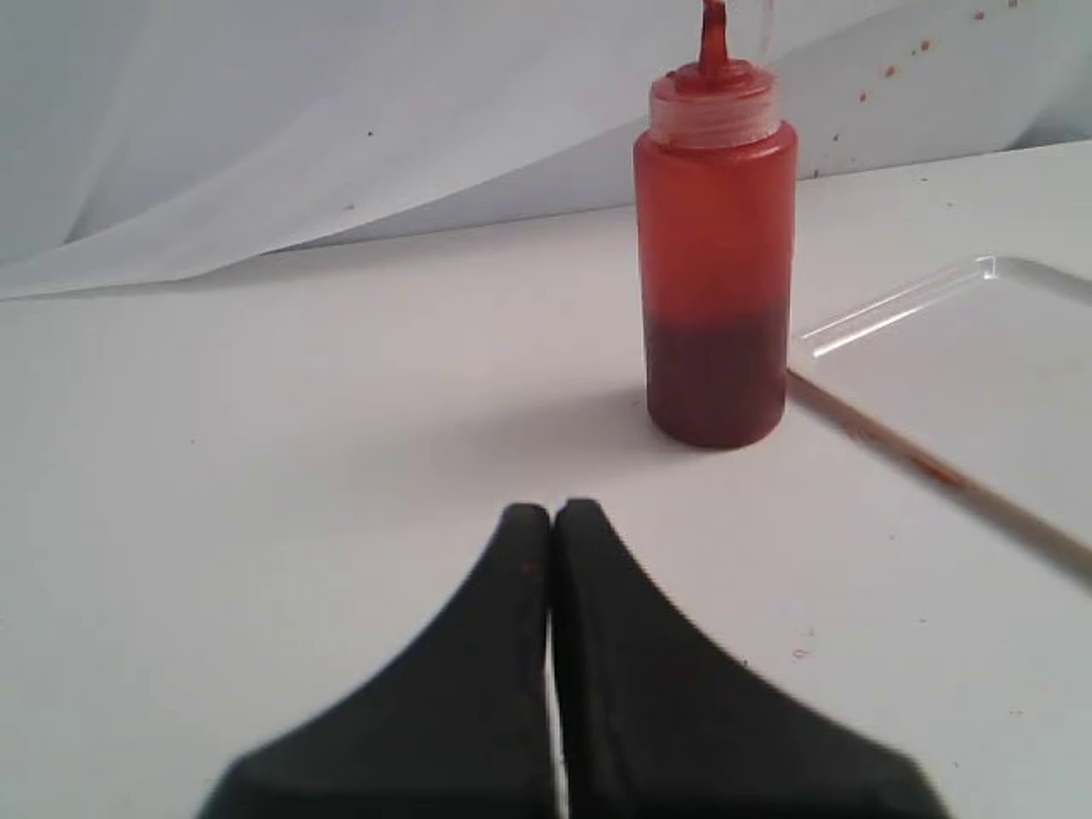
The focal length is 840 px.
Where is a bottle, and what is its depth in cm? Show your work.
Position in the image: (715, 275)
Endpoints: (638, 225), (794, 225)
Span in the image = 794 − 638 = 156 px
True span ≈ 6.6 cm
Depth = focal length × true span / span in the image = 840 × 6.6 / 156 = 35.5 cm
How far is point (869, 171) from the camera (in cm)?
68.8
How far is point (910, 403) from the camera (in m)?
0.428
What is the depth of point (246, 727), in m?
0.311
